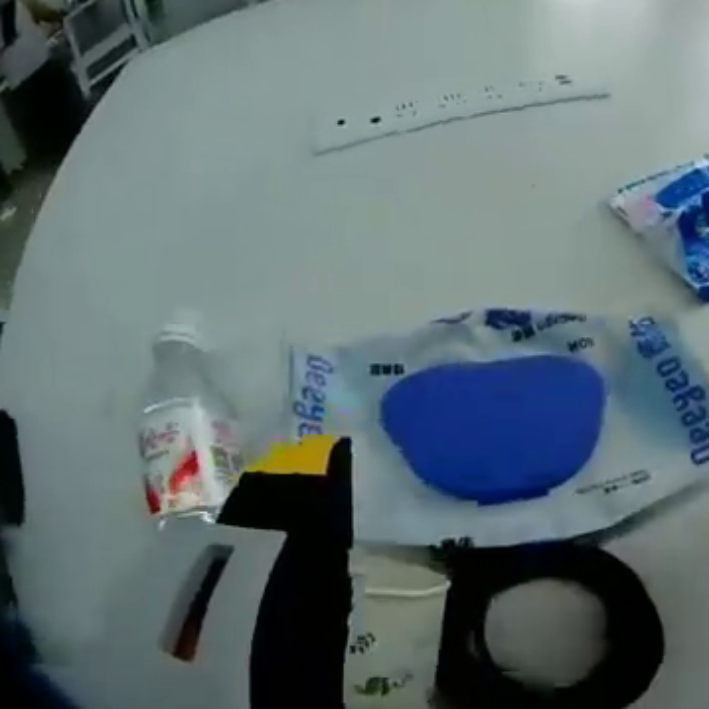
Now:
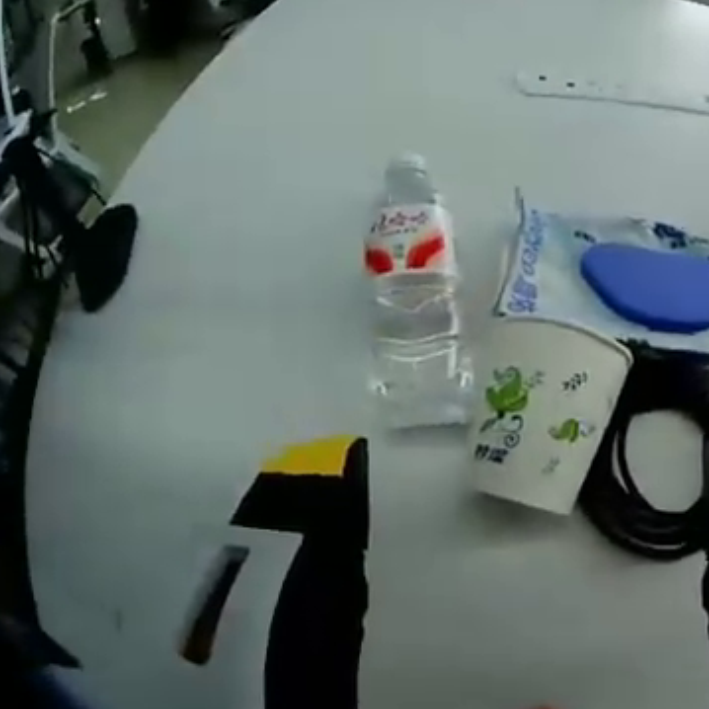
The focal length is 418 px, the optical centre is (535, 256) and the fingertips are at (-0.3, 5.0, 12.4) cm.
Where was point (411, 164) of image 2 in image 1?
[172, 336]
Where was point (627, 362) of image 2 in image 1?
[432, 595]
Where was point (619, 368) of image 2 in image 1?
[425, 609]
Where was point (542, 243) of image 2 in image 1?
[325, 406]
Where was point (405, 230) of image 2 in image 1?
[160, 453]
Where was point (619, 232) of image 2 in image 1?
[434, 346]
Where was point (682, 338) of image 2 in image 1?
[528, 510]
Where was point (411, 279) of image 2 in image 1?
[179, 518]
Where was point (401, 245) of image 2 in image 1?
[161, 475]
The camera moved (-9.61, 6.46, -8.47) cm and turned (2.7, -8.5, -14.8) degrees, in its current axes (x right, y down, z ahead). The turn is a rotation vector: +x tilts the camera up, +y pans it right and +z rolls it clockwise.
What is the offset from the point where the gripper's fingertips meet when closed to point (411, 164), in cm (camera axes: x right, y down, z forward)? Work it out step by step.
In image 1: (172, 336)
Lens distortion: too large to triangulate
Depth by eye ≈ 27.2 cm
Right of the camera ≈ -8.5 cm
Down from the camera ≈ -6.2 cm
Offset = (right, down, depth) - fingertips = (-8.5, -6.2, 27.2) - (-0.3, 5.0, 12.4) = (-8.2, -11.2, 14.8) cm
Would the fingertips close on that exact spot? no
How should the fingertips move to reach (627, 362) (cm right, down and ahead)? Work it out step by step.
In image 1: (432, 595)
Lens distortion: too large to triangulate
Depth by eye ≈ 19.4 cm
Right of the camera ≈ 4.4 cm
Down from the camera ≈ 5.1 cm
Offset = (right, down, depth) - fingertips = (4.4, 5.1, 19.4) - (-0.3, 5.0, 12.4) = (4.7, 0.1, 7.0) cm
Would the fingertips close on that exact spot? no
